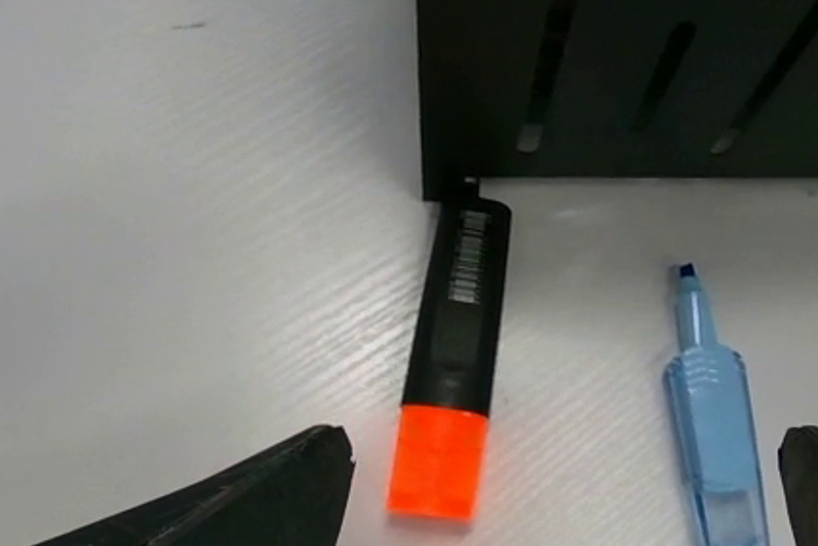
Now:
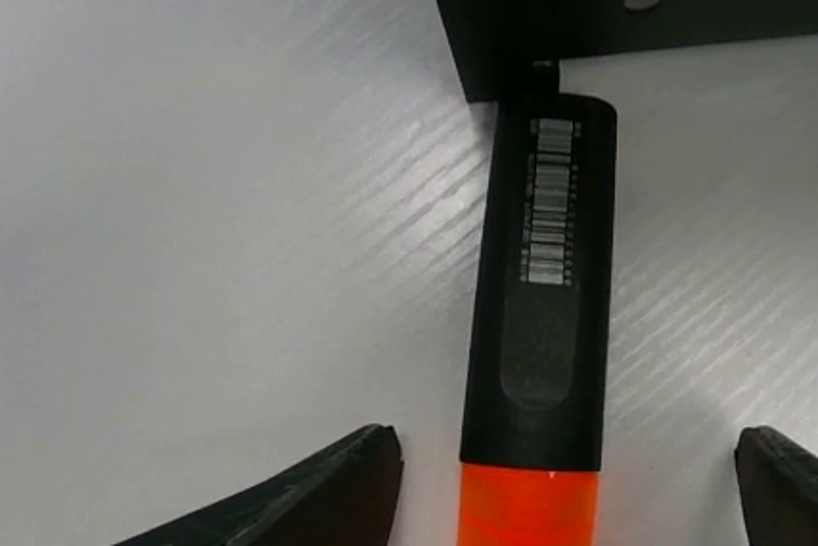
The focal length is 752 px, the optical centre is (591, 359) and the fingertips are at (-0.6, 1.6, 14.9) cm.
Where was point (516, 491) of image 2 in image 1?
[436, 422]
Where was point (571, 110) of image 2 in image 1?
[485, 207]
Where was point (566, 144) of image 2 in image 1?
[481, 225]
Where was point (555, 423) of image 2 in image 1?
[463, 382]
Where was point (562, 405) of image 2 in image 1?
[468, 372]
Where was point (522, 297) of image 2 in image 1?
[448, 308]
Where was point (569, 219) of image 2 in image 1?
[480, 267]
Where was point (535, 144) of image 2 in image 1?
[462, 224]
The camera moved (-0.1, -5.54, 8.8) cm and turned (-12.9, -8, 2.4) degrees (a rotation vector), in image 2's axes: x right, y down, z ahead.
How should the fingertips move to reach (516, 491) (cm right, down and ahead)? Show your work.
Match in image 1: (436, 422)
Lens distortion: small
Without the rotation = (436, 422) rotated by (12.9, 8, -2.4) degrees = (542, 256)
Parallax in y = 256 − 491 = -235 px
Pixels from centre = 256 − 359 = -103 px
Depth = (focal length × move down − pixels from centre × move ahead) / parallax = (752 × (-5.54) − (-103) × 8.8) / (-235) = (-4166.08 − (-906.4)) / (-235) = -3259.68 / (-235) = 13.9 cm
Right of the camera = (x − centre x) × depth / focal length = (516 − 591) × 13.9 / 752 = -1.4 cm
Down from the camera = (y − centre y) × depth / focal length = (491 − 359) × 13.9 / 752 = 2.4 cm
Offset = (right, down, depth) − fingertips = (-1.4, 2.4, 13.9) − (-0.6, 1.6, 14.9) = (-0.8, 0.8, -1.0) cm
Between the fingers? yes
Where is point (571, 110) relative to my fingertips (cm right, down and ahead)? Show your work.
Match in image 1: (485, 207)
Lens distortion: small
Without the rotation = (485, 207) rotated by (12.9, 8, -2.4) degrees = (577, 24)
Parallax in y = 24 − 110 = -86 px
Pixels from centre = 24 − 359 = -335 px
Depth = (focal length × move down − pixels from centre × move ahead) / parallax = (752 × (-5.54) − (-335) × 8.8) / (-86) = (-4166.08 − (-2948)) / (-86) = -1218.08 / (-86) = 14.2 cm
Right of the camera = (x − centre x) × depth / focal length = (571 − 591) × 14.2 / 752 = -0.4 cm
Down from the camera = (y − centre y) × depth / focal length = (110 − 359) × 14.2 / 752 = -4.7 cm
Offset = (right, down, depth) − fingertips = (-0.4, -4.7, 14.2) − (-0.6, 1.6, 14.9) = (0.2, -6.3, -0.7) cm
Between the fingers? no
